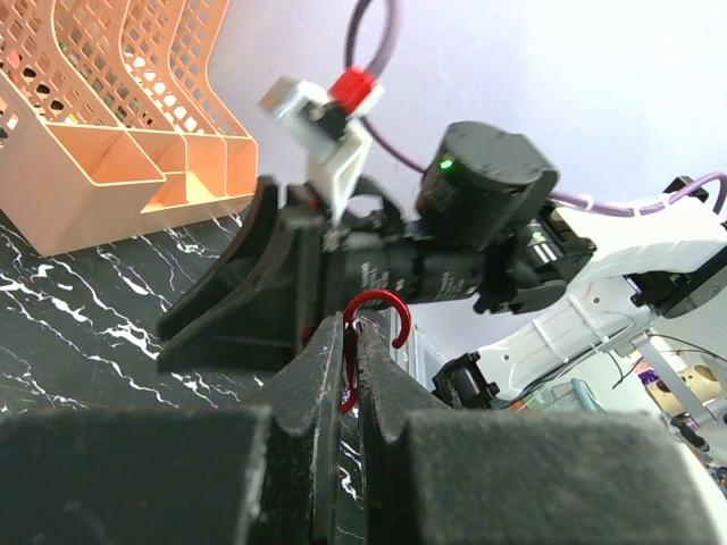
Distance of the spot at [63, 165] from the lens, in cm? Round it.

33 cm

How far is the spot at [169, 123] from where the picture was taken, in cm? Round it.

48 cm

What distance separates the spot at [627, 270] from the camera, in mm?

371 mm

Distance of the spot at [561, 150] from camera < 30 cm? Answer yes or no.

no

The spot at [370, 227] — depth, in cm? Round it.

27 cm

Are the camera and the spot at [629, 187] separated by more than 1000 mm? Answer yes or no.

no

